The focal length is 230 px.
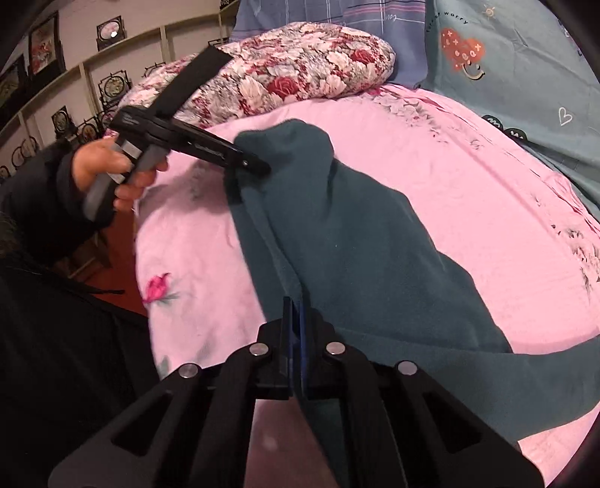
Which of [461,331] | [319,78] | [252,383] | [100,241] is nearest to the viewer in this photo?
[252,383]

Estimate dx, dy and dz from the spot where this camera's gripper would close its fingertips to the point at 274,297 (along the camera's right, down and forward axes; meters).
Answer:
(-0.016, -0.001, 0.023)

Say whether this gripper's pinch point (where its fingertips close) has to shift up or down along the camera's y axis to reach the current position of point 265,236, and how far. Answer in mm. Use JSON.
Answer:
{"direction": "up", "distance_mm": 43}

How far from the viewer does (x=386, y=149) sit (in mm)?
318

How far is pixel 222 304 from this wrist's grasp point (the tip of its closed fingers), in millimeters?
58

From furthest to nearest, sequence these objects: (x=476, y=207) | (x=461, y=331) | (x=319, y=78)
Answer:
(x=319, y=78)
(x=476, y=207)
(x=461, y=331)

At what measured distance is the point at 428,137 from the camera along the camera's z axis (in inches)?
13.77

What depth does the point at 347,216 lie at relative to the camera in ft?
0.636

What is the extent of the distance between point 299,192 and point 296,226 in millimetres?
43

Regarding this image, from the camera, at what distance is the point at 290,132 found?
29.2cm

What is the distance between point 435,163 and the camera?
0.290 metres

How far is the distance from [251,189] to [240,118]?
0.308m

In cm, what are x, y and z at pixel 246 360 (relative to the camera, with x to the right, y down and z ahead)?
(-1.7, 3.8, 6.9)

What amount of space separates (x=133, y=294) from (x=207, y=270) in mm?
1269

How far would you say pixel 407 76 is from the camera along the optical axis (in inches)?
20.03

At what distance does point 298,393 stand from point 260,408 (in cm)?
2.4

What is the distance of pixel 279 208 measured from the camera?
208 millimetres

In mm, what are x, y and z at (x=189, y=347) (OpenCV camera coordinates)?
(-70, 67, 129)

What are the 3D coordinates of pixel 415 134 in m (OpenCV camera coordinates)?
(0.223, -0.208, 0.357)

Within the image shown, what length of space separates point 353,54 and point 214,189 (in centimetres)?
57.1

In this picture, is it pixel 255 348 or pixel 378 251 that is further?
pixel 378 251

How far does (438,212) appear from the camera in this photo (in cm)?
22.3

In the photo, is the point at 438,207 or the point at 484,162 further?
the point at 484,162

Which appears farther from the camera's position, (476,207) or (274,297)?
(476,207)

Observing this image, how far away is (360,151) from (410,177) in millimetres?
89

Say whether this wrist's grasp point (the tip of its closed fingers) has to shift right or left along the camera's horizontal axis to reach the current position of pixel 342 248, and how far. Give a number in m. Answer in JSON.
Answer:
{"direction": "right", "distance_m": 0.033}

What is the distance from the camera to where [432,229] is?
0.680 feet
